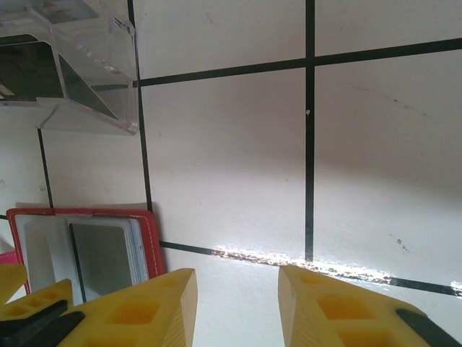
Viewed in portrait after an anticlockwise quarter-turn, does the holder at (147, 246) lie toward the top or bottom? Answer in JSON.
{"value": "bottom"}
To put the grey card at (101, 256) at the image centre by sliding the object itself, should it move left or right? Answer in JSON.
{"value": "right"}
